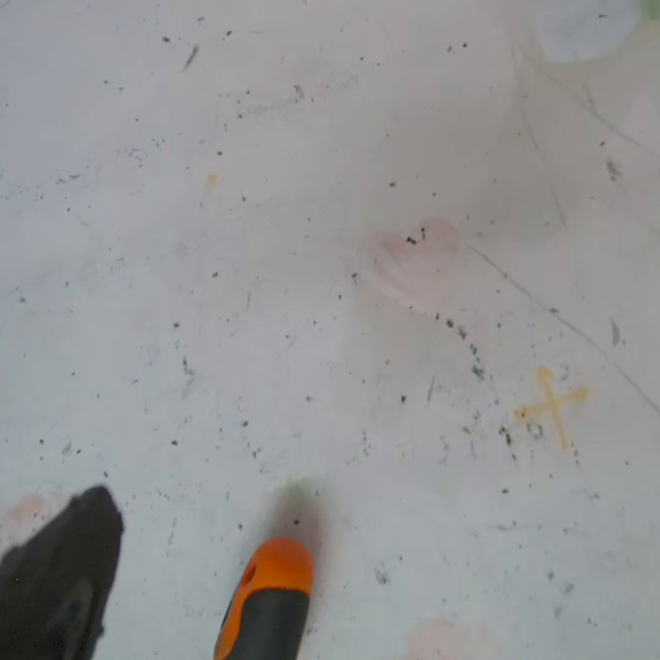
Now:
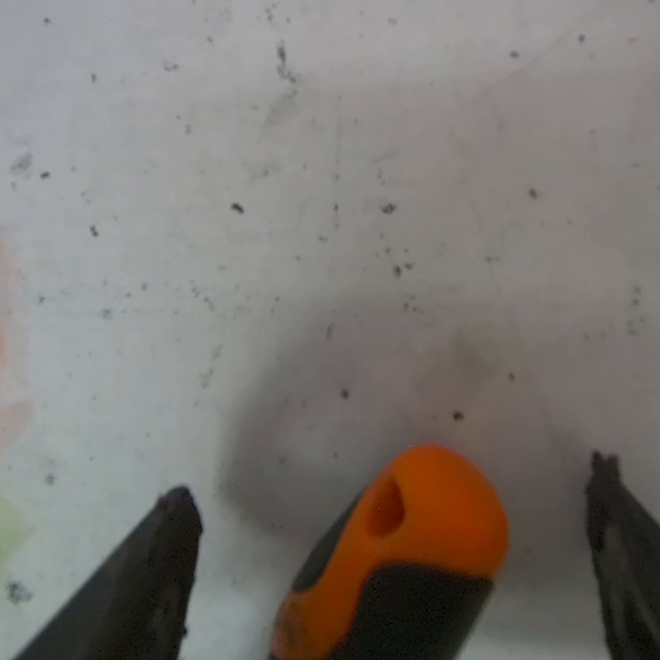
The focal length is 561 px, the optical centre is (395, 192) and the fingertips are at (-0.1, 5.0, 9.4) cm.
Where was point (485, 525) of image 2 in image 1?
[301, 566]
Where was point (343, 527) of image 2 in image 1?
[237, 589]
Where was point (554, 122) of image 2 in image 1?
[311, 363]
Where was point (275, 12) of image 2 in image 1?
[179, 343]
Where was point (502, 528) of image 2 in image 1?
[307, 566]
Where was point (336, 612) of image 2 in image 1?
[233, 627]
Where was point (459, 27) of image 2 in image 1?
[261, 330]
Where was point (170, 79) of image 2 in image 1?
[134, 387]
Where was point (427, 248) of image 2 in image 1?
[266, 438]
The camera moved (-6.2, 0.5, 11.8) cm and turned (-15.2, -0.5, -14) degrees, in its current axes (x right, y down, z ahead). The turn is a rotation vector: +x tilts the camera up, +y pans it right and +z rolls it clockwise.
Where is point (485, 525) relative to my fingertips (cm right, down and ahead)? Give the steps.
In image 1: (301, 566)
Lens distortion: small
Without the rotation = (301, 566) rotated by (15.2, 0.5, 14) degrees = (256, 353)
Disparity in x = 256 - 485 = -229 px
Pixels from centre = 256 - 395 = -139 px
Depth = (focal length × move right - pixels from centre × move ahead) / disparity = (561 × (-6.2) - (-139) × 11.8) / (-229) = (-3478.2 - (-1640.2)) / (-229) = -1838 / (-229) = 8.0 cm
Right of the camera ≈ 1.3 cm
Down from the camera ≈ 4.5 cm
Offset = (right, down, depth) - fingertips = (1.3, 4.5, 8.0) - (-0.1, 5.0, 9.4) = (1.4, -0.5, -1.4) cm
Would the fingertips close on that exact spot? maybe
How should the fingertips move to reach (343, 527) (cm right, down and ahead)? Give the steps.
In image 1: (237, 589)
Lens distortion: small, but non-square pixels can throw off triangulation
Estimated depth ≈ 8.8 cm
Right of the camera ≈ -0.8 cm
Down from the camera ≈ 4.9 cm
Offset = (right, down, depth) - fingertips = (-0.8, 4.9, 8.8) - (-0.1, 5.0, 9.4) = (-0.7, -0.1, -0.6) cm
Would the fingertips close on that exact spot? yes
